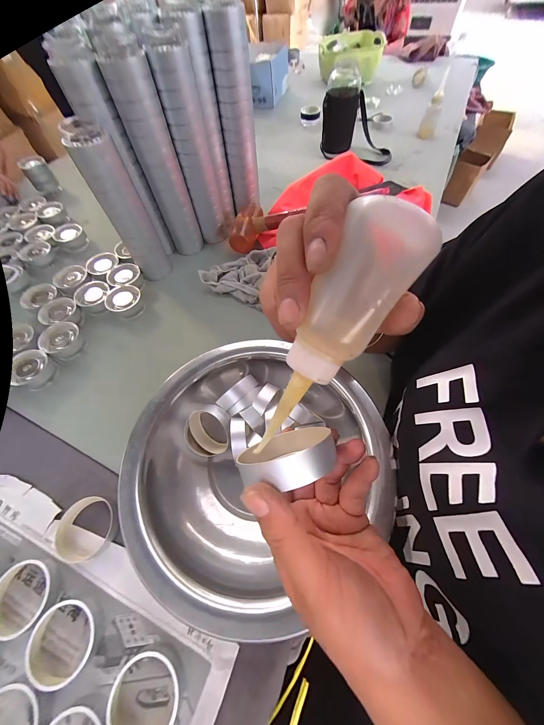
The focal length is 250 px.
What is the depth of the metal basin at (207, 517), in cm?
32.1
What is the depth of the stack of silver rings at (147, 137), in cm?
45.1
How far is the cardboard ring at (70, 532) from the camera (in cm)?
30.7
